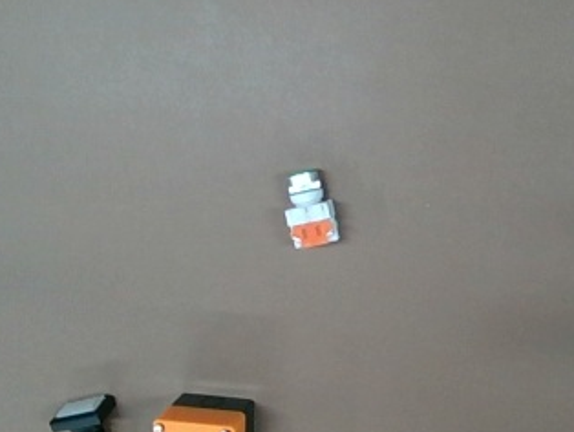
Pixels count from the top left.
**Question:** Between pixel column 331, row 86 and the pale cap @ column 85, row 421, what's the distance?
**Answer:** 37.2 centimetres

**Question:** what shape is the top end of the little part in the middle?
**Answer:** roughly round

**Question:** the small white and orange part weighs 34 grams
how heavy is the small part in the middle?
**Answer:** 34 grams

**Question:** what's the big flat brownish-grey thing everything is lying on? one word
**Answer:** surface

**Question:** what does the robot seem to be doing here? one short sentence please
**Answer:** it seems to be lining up over a small part to pick it up.

